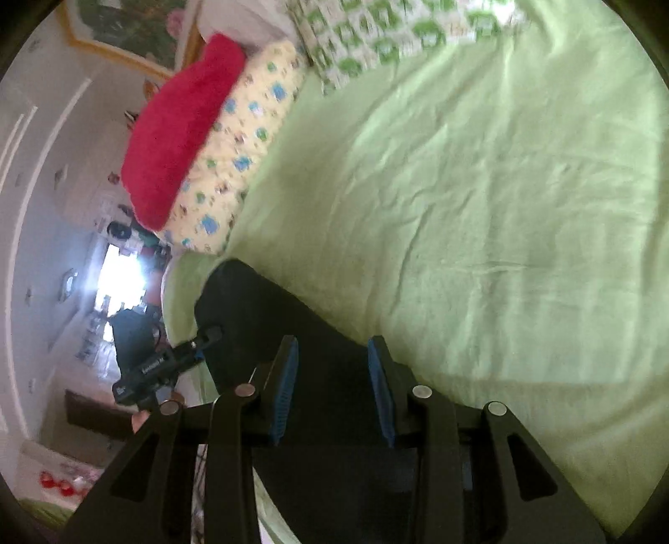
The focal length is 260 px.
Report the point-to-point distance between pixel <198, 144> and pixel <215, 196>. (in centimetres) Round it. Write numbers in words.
Twelve centimetres.
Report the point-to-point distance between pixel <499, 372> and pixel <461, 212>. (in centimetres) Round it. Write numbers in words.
Twelve centimetres.
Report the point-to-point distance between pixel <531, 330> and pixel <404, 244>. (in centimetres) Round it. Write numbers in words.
Thirteen centimetres.
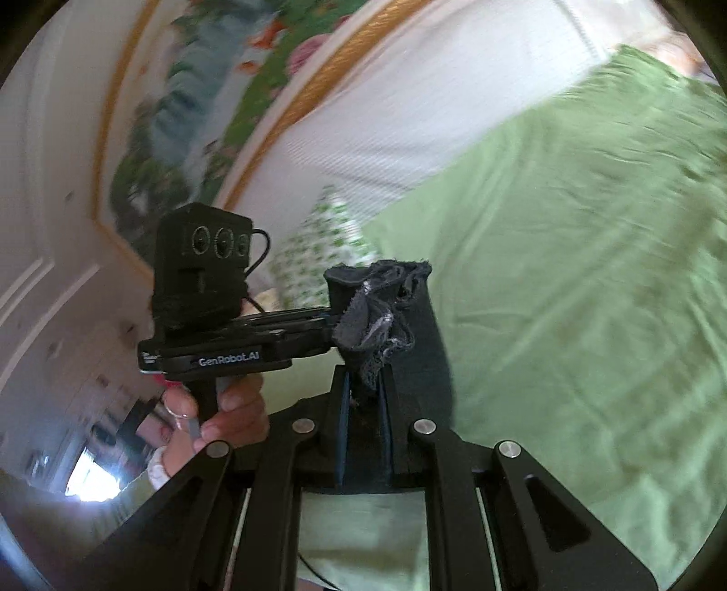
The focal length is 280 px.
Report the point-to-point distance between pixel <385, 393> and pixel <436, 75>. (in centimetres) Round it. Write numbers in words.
Sixty-six centimetres.
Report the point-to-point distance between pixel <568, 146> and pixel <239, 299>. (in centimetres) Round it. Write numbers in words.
Forty-nine centimetres.
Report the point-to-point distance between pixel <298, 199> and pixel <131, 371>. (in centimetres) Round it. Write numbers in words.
Two hundred seventy-six centimetres.
